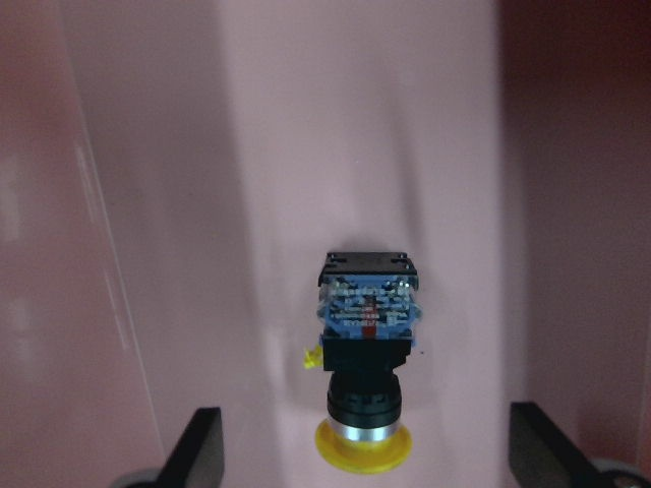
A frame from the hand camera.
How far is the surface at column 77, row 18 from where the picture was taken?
~0.16 m
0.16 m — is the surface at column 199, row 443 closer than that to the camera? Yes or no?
yes
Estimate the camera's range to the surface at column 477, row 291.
~0.19 m
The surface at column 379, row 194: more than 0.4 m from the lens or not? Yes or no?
no
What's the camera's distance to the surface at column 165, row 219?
~0.18 m
